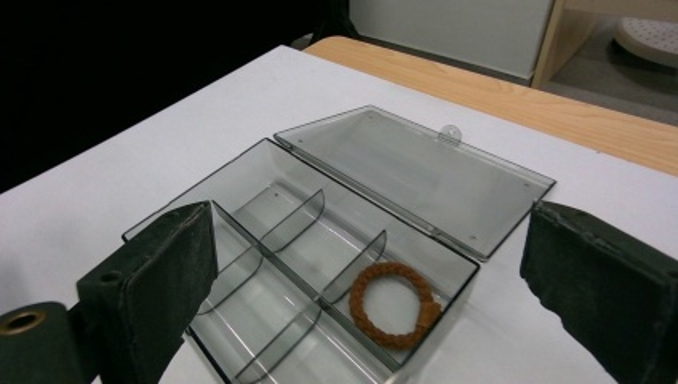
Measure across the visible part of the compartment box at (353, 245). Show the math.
Actual size: about 25.1 cm
Edges: (203, 348), (487, 154)
Size in pixels = sqrt((487 - 203)^2 + (348 - 154)^2) = 344 px
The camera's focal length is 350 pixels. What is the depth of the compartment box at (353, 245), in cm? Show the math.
Depth = focal length * actual size / size in pixels = 350 * 25.1 / 344 = 25.5 cm
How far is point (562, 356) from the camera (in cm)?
18.1
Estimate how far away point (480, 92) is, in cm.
38.8
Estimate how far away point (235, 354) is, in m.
0.203
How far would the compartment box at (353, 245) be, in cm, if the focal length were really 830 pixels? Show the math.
Depth = focal length * actual size / size in pixels = 830 * 25.1 / 344 = 60.6 cm
